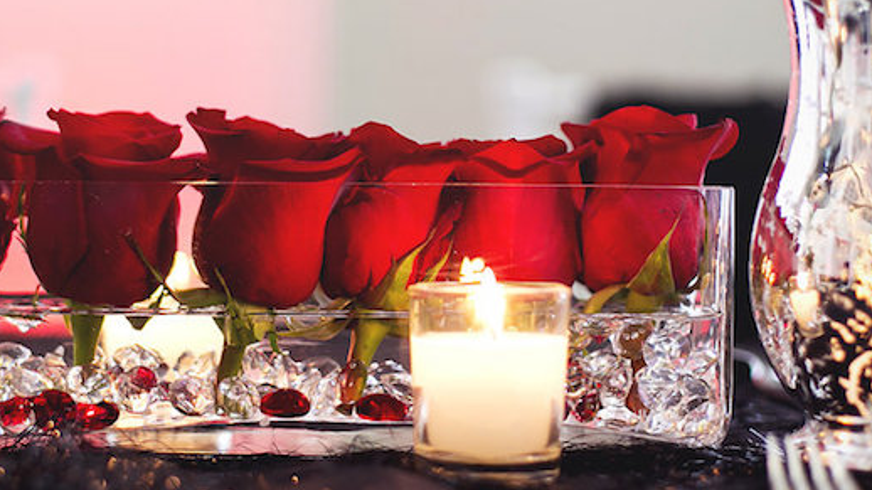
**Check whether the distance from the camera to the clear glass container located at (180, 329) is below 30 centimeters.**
nope

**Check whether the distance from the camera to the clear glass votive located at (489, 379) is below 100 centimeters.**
yep

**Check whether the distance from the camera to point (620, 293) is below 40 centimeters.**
nope

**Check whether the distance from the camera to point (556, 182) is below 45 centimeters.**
nope

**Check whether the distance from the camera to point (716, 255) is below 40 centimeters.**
nope

